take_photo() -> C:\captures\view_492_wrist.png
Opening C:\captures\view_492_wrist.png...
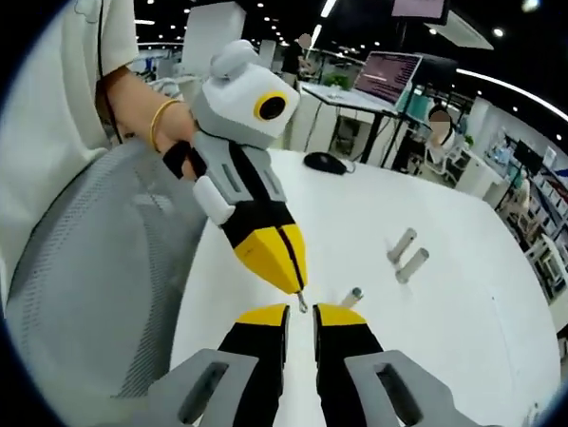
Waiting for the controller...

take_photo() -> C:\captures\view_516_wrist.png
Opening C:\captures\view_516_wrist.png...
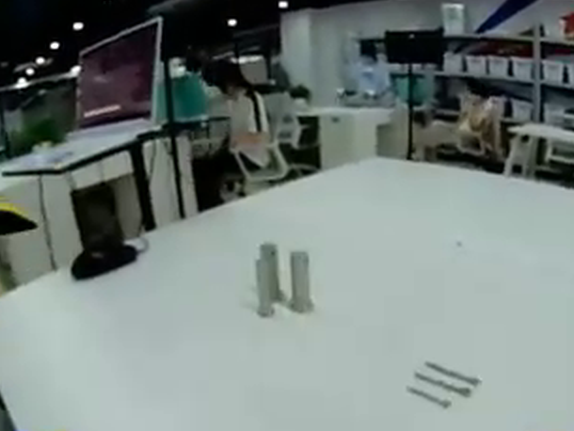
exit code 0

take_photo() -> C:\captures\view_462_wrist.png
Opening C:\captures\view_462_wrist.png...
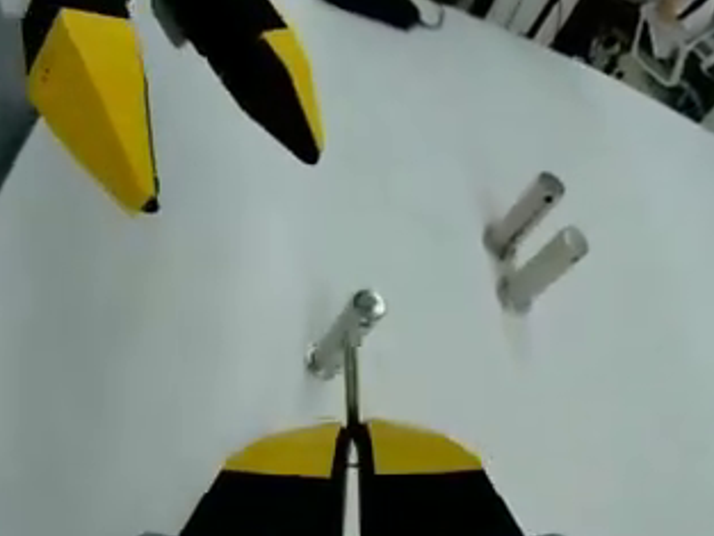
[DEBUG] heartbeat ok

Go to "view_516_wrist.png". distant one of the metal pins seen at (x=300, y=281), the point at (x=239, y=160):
The point at (x=239, y=160)
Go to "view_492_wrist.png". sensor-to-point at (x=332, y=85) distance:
253cm
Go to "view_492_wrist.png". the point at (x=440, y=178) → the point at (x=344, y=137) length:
202cm
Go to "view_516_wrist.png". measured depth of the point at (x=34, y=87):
453cm
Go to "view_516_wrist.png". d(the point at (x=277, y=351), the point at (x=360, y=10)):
648cm
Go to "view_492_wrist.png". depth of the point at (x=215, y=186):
12cm
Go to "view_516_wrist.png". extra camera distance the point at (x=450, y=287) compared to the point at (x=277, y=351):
9cm
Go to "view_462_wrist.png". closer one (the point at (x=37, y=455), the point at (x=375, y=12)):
The point at (x=37, y=455)
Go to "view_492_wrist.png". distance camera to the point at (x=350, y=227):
34cm
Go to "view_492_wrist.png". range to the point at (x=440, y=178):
275cm
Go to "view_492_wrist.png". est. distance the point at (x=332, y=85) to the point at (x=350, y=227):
299cm
